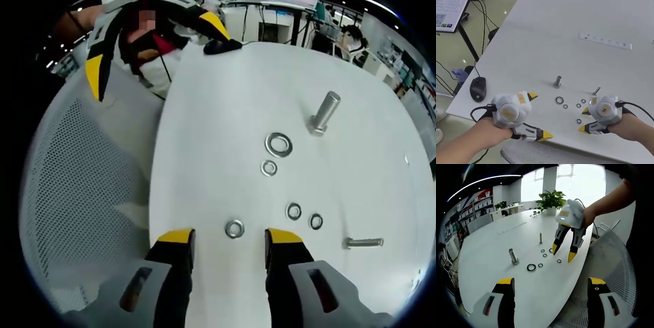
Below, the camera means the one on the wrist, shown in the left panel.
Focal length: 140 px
[INFO] the small washer at pixel (x=235, y=229) est. width: 19 mm
[INFO] lens-to-small washer at pixel (x=235, y=229) distance: 131 mm
